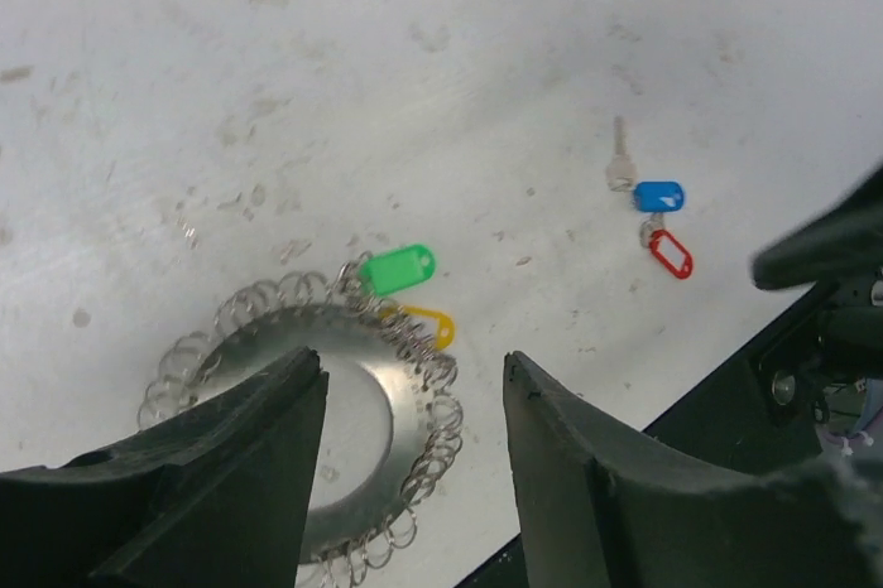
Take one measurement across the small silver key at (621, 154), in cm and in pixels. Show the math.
Physical size ≈ 5.2 cm
Opposite edges: (621, 117), (621, 191)
Apparent size = 191 - 117 = 74 px
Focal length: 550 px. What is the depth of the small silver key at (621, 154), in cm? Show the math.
Distance = focal length · physical size / apparent size = 550 · 5.2 / 74 = 38.6 cm
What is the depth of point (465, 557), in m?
0.34
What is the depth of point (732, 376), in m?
0.44
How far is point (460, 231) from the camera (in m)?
0.33
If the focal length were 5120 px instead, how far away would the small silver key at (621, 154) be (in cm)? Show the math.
Distance = focal length · physical size / apparent size = 5120 · 5.2 / 74 = 359.8 cm
